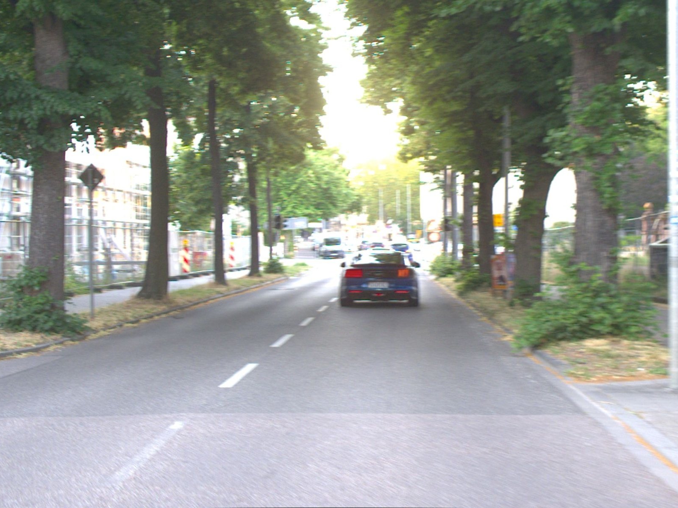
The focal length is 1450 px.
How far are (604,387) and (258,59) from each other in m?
23.7

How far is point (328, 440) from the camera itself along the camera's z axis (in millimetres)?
10694

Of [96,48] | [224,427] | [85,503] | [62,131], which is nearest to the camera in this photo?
[85,503]

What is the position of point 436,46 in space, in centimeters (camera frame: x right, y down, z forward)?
(287, -608, 4276)

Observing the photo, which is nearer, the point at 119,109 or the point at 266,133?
the point at 119,109

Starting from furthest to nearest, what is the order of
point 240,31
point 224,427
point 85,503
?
point 240,31
point 224,427
point 85,503

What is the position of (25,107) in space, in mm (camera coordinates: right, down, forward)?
(-4985, -2314, 23061)

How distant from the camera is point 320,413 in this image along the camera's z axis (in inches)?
488

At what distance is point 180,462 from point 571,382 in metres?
6.58

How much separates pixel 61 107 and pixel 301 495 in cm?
1560

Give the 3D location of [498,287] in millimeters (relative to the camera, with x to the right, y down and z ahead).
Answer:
(4462, 929, 40624)

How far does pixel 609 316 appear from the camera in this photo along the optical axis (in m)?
18.1

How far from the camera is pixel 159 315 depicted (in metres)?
31.1

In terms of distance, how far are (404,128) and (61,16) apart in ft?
176

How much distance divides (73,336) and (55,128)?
343 centimetres

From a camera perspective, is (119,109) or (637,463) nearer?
(637,463)

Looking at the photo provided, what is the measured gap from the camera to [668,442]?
417 inches

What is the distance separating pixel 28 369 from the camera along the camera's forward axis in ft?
58.6

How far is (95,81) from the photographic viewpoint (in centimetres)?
2481

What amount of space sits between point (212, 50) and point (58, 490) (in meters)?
30.5

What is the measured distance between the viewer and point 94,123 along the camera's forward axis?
24.2 meters

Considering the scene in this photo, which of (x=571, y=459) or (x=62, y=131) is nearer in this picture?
(x=571, y=459)

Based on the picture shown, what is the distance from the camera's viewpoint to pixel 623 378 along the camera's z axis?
1477 centimetres
